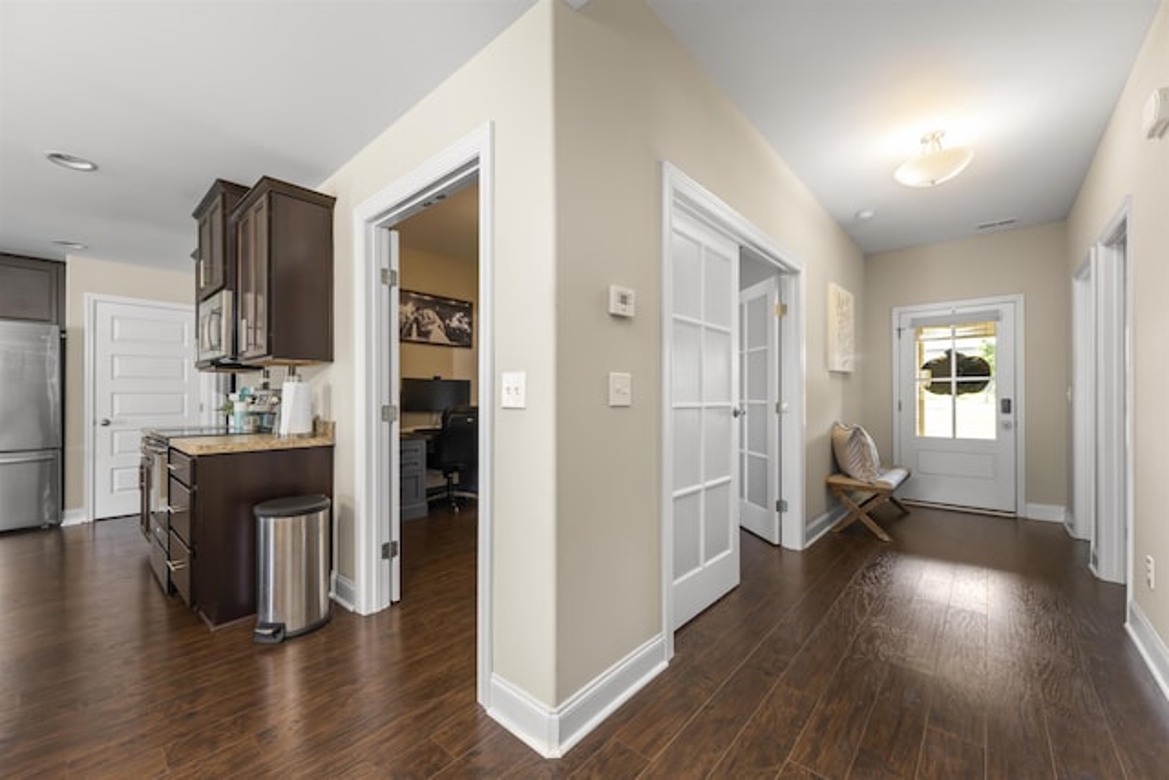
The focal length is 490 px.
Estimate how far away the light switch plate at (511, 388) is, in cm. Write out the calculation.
Opposite edges: (513, 371), (513, 409)
Physical span: about 12.9 cm
Apparent span = 409 - 371 = 38 px
Distance from the camera = focal length * physical span / apparent span = 490 * 12.9 / 38 = 166.3 cm
